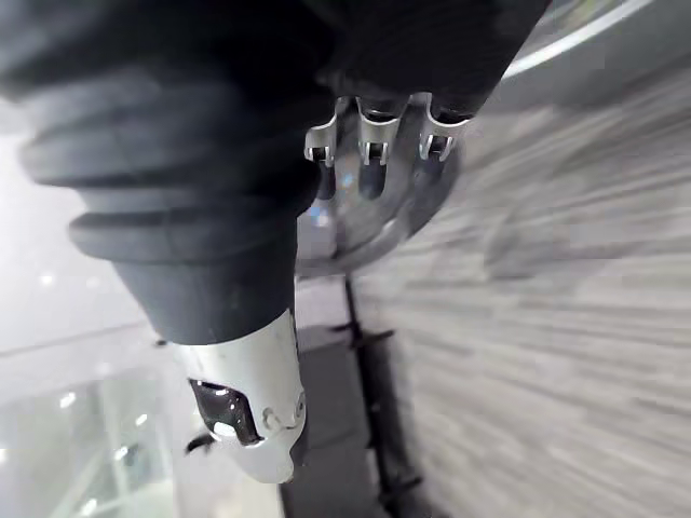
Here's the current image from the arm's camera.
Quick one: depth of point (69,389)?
55.6 inches

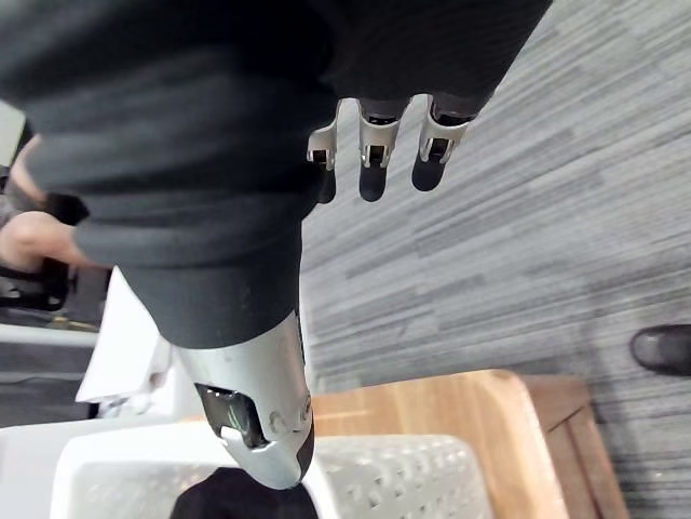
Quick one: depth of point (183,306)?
2.4 inches

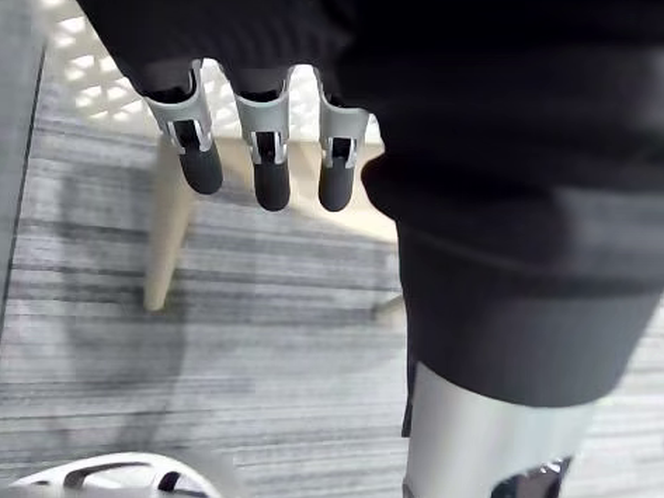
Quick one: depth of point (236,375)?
20.9 inches

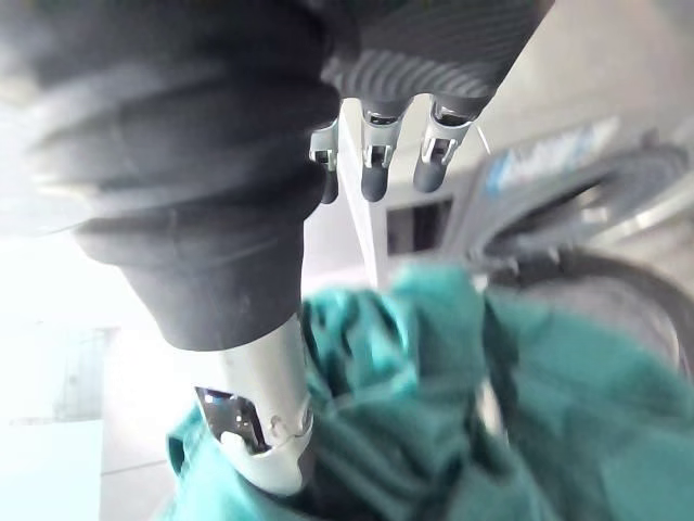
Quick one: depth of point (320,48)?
2.2 inches

